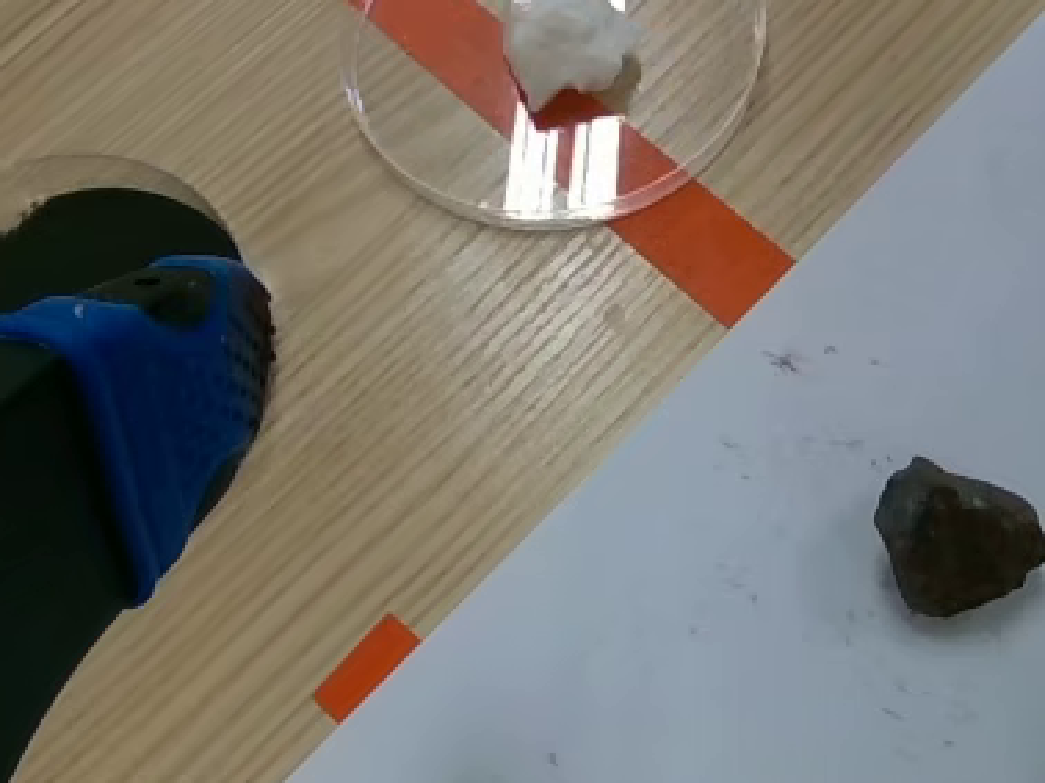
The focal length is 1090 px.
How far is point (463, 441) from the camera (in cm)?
20.6
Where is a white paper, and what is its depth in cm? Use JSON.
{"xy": [681, 737], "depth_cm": 18.2}
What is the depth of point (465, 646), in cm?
19.1
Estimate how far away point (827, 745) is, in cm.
18.0
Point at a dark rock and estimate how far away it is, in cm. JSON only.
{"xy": [963, 538], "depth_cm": 17.2}
